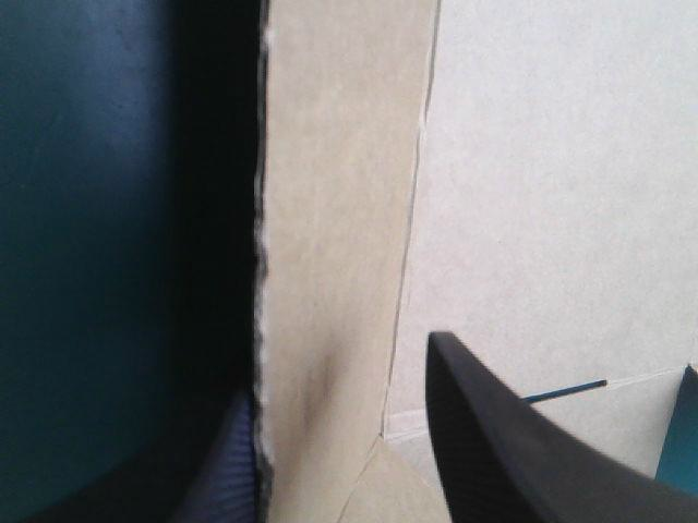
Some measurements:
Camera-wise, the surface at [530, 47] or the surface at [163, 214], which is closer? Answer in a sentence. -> From the camera's viewpoint, the closer of the surface at [530, 47] and the surface at [163, 214] is the surface at [163, 214].
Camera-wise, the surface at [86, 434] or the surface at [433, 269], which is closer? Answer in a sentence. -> From the camera's viewpoint, the closer of the surface at [86, 434] and the surface at [433, 269] is the surface at [86, 434].
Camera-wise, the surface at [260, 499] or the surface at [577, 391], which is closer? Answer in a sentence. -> From the camera's viewpoint, the closer of the surface at [260, 499] and the surface at [577, 391] is the surface at [260, 499].
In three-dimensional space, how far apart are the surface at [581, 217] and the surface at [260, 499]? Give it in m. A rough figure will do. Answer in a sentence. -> Between the surface at [581, 217] and the surface at [260, 499], the distance is 0.18 meters.
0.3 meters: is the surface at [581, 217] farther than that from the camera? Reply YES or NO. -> NO.
